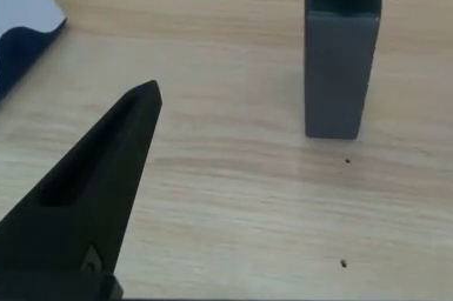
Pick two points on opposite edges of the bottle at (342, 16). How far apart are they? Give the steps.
Real size ≈ 2.9 cm
Edges: (305, 14), (379, 19)
Apparent size = √((379 - 305)² + (19 - 14)²) = 74 px
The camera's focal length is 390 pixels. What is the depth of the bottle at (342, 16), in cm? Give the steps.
Depth = focal length × real size / apparent size = 390 × 2.9 / 74 = 15.3 cm
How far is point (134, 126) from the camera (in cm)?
9.7
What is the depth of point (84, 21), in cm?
32.0
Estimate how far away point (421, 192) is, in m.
0.225
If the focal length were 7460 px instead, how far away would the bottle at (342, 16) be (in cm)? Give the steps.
Depth = focal length × real size / apparent size = 7460 × 2.9 / 74 = 292.4 cm
